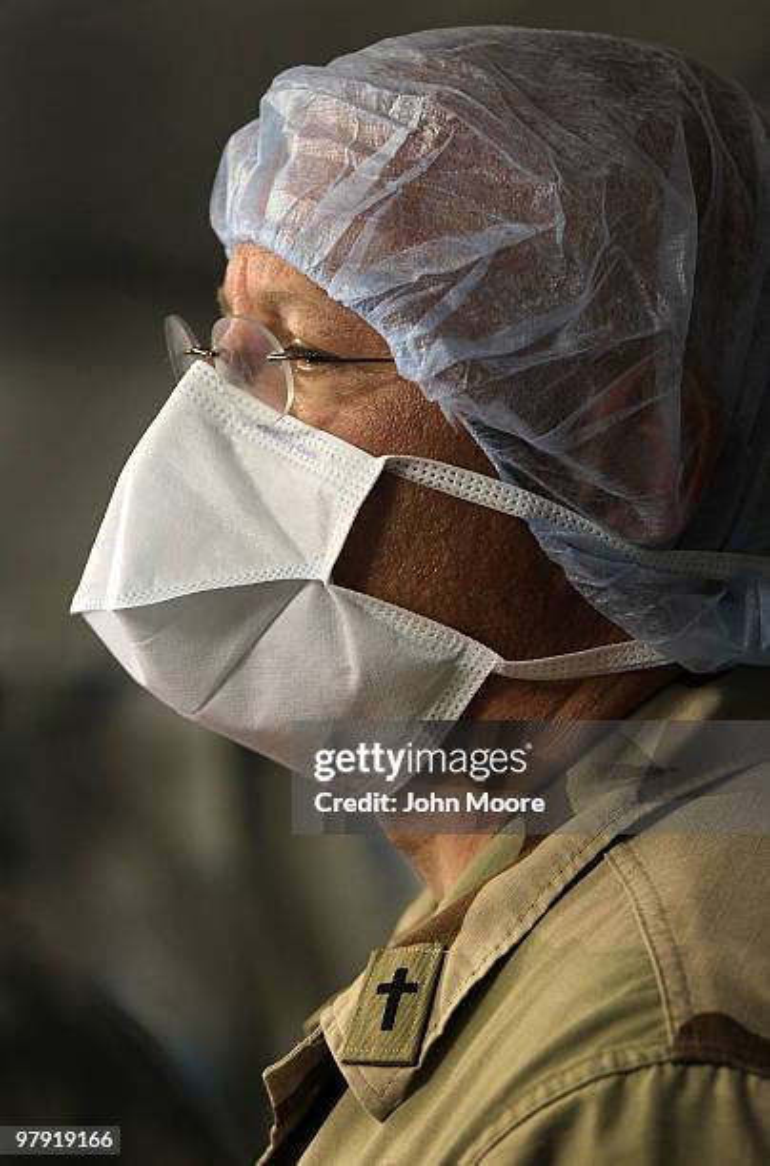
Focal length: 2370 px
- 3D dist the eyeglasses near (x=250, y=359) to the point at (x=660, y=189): 14.2 cm
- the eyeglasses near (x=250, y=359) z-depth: 76.5 cm
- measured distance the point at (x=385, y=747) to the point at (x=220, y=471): 10.5 cm
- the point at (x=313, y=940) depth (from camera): 87.8 cm
